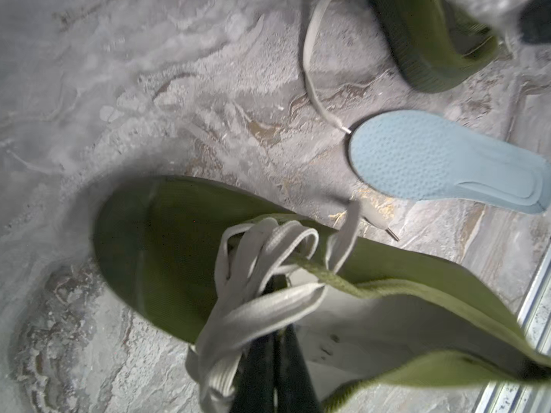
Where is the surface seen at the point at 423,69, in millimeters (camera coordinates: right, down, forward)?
(131, -114, 221)

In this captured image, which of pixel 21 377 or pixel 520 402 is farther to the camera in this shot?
pixel 520 402

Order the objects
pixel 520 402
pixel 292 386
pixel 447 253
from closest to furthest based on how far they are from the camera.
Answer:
pixel 292 386
pixel 447 253
pixel 520 402

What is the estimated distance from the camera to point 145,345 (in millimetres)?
208

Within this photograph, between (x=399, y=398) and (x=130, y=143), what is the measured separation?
0.33m

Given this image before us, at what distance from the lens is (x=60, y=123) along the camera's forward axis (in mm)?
190

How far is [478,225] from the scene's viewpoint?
27.5 cm

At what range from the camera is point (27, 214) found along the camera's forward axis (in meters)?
0.19

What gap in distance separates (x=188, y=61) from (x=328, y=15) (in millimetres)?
135

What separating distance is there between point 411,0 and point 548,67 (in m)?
0.24

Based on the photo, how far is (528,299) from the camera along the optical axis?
0.29 metres

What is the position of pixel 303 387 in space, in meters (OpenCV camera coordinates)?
(0.007, 0.043, 0.067)

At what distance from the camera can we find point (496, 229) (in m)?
0.28

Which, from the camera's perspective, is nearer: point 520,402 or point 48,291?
point 48,291

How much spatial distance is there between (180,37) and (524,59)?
1.229ft

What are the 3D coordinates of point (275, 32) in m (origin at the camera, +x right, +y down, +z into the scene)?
(0.000, -0.145, 0.221)

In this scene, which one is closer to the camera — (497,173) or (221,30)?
(221,30)

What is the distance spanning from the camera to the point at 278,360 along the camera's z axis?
79 mm

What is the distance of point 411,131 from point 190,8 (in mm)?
225

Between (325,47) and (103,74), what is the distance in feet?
0.61

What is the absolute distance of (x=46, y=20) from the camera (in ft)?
0.61

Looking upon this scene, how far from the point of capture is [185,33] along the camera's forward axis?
0.21 meters

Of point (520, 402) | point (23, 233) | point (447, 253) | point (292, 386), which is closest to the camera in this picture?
point (292, 386)
